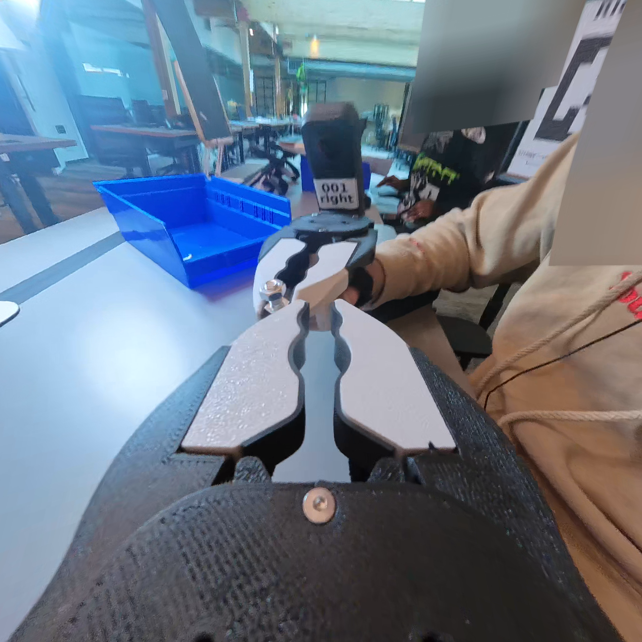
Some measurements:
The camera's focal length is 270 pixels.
the spot at pixel [451, 312] depth estimate (metres) = 1.737
the spot at pixel [591, 290] depth (metres) = 0.229
nearer to lens (the spot at pixel [455, 325] / the spot at pixel [79, 163]) = spot at pixel [455, 325]
closer: the spot at pixel [603, 417] or the spot at pixel [421, 363] = spot at pixel [421, 363]
distance from camera to the spot at pixel [29, 270] (metres) = 0.424
line length the spot at pixel [603, 417] to the spot at pixel [421, 363] (metres) = 0.190
